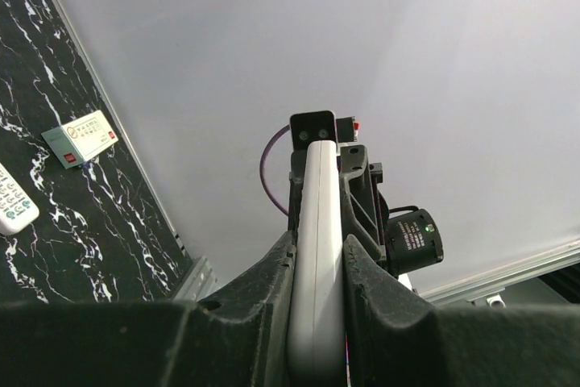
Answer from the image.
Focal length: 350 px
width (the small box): 5.9 cm
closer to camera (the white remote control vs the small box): the white remote control
